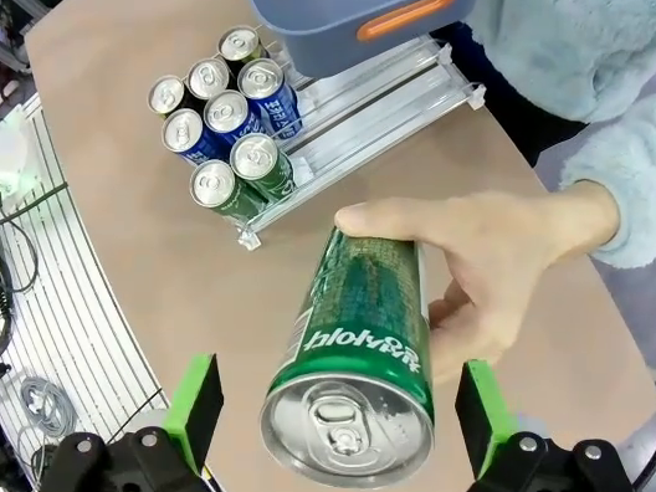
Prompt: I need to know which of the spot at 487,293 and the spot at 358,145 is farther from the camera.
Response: spot at 358,145

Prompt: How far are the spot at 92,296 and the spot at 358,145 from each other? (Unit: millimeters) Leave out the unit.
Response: 565

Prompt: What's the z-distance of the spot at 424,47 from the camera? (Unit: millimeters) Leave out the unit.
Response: 590

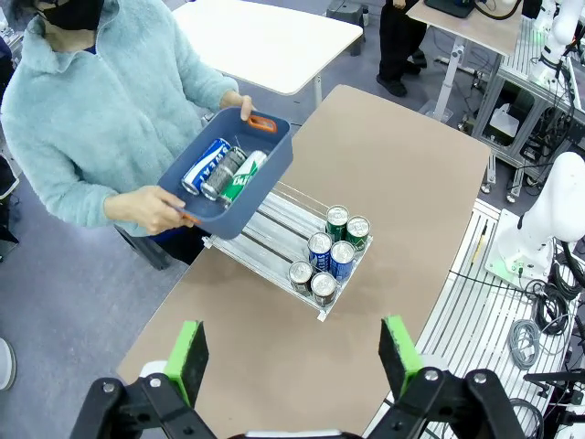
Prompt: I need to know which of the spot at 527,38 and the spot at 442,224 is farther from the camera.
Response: spot at 527,38

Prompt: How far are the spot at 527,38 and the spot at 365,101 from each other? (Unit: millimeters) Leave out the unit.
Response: 1595

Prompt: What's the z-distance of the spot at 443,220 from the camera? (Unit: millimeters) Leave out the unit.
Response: 854

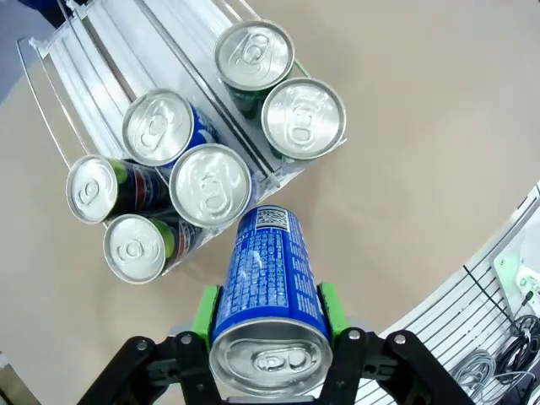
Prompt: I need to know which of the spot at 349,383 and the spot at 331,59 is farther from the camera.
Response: spot at 331,59

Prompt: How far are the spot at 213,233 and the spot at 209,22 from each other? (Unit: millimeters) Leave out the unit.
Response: 248

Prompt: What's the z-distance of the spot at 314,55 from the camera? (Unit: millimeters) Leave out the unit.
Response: 314

